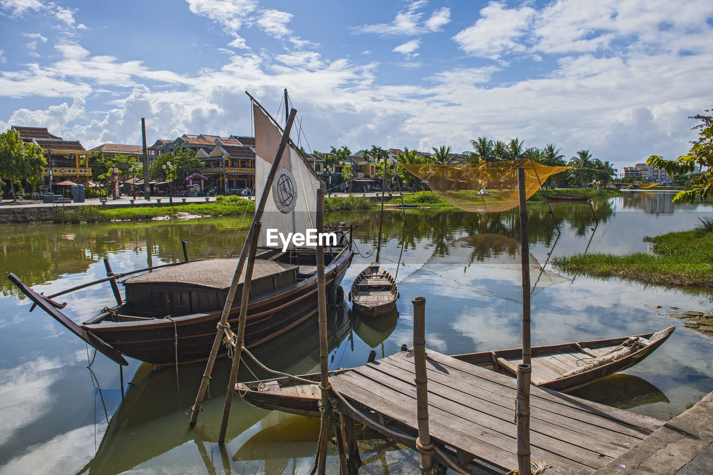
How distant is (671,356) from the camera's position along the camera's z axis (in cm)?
935

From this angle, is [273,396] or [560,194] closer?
[273,396]

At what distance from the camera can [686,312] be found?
12.0 metres

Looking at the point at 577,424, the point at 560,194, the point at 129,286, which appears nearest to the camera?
the point at 577,424

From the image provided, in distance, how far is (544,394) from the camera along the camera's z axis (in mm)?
5141

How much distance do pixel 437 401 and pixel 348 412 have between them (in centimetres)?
107

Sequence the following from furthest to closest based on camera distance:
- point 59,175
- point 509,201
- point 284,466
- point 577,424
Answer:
point 59,175 > point 509,201 > point 284,466 > point 577,424

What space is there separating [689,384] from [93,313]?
1449 centimetres

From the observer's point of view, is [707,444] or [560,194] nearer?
[707,444]

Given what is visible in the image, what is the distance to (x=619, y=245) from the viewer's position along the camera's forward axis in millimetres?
23688

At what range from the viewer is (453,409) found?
15.7ft

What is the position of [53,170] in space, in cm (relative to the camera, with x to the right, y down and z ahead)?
(-3843, -854, 5300)

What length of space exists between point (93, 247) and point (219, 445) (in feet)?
67.9

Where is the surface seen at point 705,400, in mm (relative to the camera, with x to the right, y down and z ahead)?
(4129, 1924, 4949)

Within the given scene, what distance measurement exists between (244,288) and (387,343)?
19.2 feet

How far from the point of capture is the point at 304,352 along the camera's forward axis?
34.1 ft

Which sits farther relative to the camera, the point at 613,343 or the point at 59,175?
the point at 59,175

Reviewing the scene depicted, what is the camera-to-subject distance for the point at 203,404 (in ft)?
25.4

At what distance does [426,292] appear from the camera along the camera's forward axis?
15.2 metres

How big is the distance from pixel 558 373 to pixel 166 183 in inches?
2233

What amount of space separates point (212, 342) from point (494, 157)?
58.4 meters

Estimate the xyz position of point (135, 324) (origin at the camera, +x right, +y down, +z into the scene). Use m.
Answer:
(-3.92, 1.55, 7.41)

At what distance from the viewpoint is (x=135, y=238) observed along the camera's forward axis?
1044 inches
